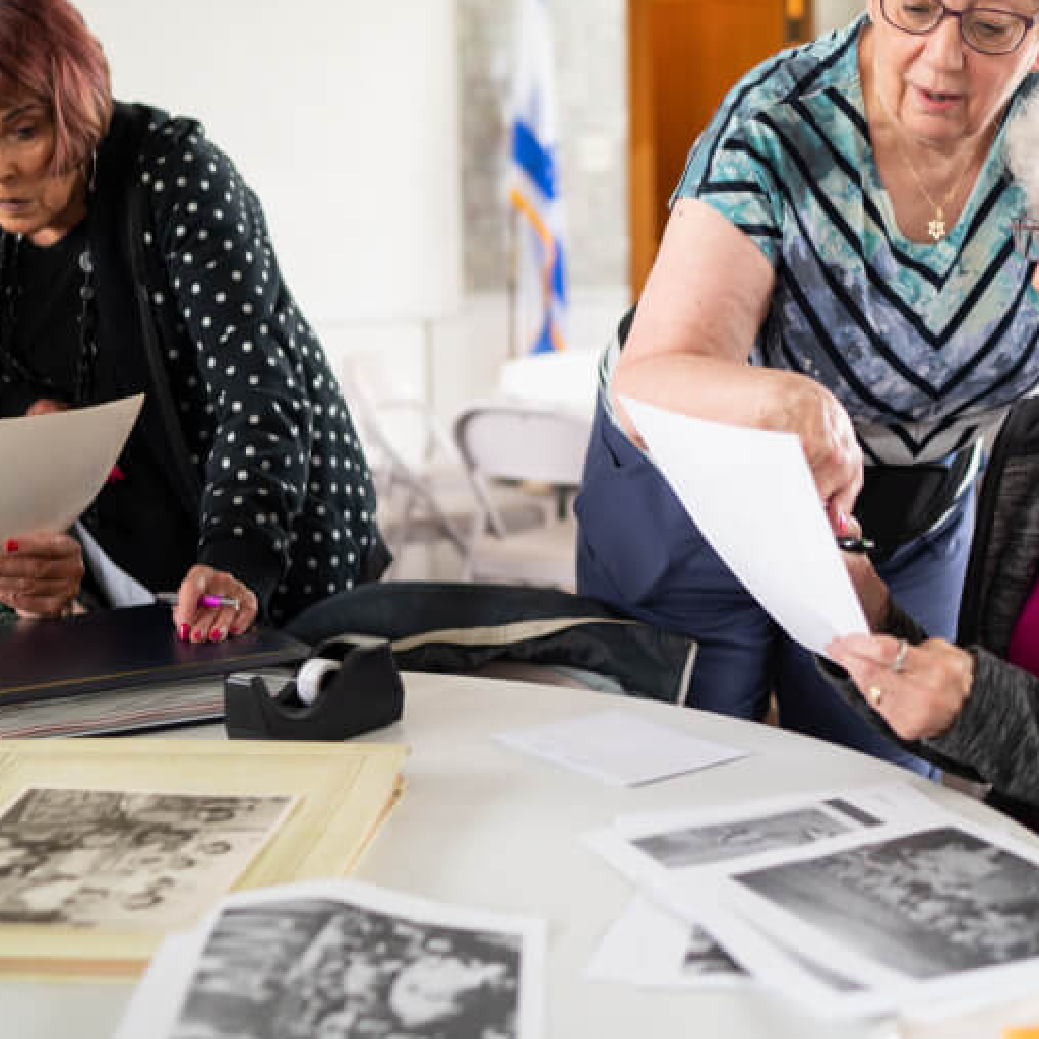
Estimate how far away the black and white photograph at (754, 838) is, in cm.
117.4
